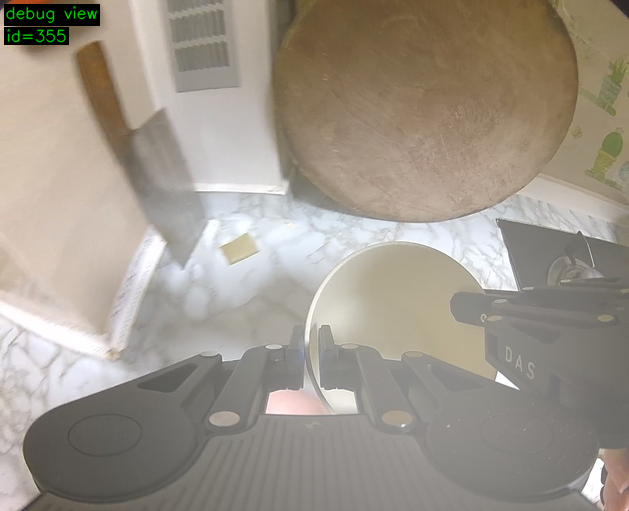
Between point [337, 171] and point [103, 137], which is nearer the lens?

Point [103, 137]

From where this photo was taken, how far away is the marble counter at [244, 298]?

Roughly 35.4 cm

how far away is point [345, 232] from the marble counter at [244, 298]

Roughly 17.1 cm

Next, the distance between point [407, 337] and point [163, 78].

Roughly 36.3 cm

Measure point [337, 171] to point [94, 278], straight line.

Roughly 30.0 cm

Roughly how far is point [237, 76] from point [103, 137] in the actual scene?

Roughly 15.4 cm

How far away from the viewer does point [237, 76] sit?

Roughly 26.4 cm

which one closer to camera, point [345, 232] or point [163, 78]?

Point [163, 78]

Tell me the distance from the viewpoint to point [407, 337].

Roughly 19.9 cm

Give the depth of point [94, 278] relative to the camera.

Roughly 22.8 cm

